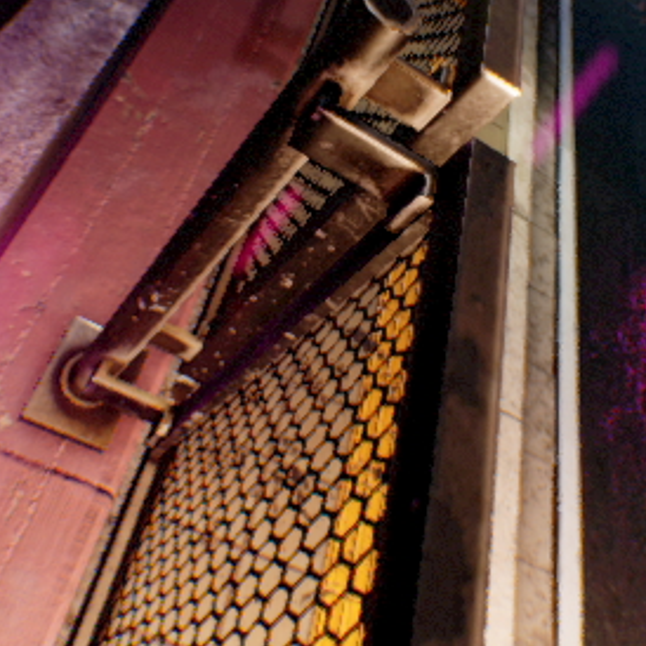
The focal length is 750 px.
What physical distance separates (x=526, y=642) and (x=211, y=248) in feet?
10.1

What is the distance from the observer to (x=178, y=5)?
250 centimetres

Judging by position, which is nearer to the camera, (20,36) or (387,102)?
(387,102)

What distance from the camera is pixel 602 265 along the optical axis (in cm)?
525

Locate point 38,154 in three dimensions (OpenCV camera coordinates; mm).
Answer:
(-1072, -665, 2921)

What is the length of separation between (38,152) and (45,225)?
1.10m

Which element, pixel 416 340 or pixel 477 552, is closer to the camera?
pixel 477 552

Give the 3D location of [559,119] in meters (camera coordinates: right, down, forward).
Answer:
(1.95, -1.68, 5.82)

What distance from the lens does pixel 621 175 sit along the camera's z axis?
5925 millimetres

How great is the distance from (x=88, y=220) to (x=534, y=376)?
3066 mm

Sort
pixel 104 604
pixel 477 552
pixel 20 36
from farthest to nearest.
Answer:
pixel 20 36, pixel 104 604, pixel 477 552

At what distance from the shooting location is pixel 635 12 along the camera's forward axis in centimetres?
761

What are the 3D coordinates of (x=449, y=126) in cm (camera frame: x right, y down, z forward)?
(19, -30, 108)

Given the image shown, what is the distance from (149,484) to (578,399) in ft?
11.2

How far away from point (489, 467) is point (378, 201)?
2.11ft

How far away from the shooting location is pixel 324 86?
93 centimetres

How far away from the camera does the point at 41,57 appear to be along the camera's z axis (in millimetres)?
3089

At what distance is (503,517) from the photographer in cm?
365

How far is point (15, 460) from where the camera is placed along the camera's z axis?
5.75 ft

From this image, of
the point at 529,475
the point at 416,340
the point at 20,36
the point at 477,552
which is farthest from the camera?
the point at 529,475

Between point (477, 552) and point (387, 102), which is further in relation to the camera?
point (387, 102)

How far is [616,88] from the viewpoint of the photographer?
21.6ft

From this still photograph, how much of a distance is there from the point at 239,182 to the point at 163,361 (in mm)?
955
